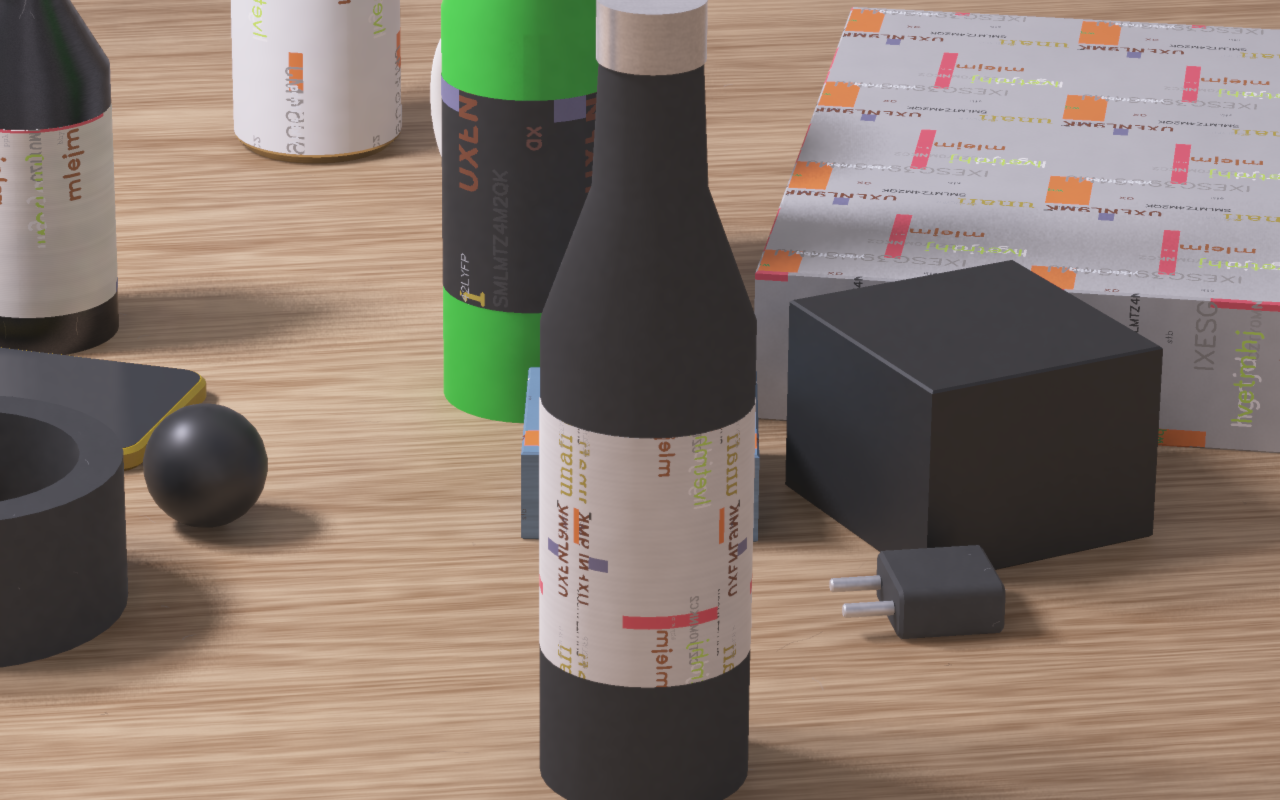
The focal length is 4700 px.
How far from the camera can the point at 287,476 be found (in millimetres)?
1547

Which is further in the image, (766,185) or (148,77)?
(148,77)

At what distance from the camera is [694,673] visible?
131.0 cm

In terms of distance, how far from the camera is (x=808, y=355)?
4.963 feet

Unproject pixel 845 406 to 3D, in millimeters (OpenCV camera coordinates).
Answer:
(65, 2, 1496)

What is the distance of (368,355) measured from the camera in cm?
164.8

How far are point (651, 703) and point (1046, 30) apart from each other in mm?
584

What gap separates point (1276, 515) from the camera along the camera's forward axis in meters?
1.524

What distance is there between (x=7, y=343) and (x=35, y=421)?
181 mm

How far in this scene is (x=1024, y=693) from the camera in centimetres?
139.9

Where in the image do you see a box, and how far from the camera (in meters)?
[973,415], 1.456 meters

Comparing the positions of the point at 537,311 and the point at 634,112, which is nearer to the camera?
the point at 634,112

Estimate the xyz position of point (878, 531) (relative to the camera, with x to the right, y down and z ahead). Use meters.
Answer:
(0.076, 0.042, 1.491)

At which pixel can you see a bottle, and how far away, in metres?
(647, 444), 1.280 metres

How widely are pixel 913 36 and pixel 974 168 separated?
0.155m

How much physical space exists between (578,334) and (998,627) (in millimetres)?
219

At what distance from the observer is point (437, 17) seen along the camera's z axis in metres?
2.013

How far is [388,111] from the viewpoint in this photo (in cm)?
184.1

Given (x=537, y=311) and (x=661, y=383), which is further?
(x=537, y=311)
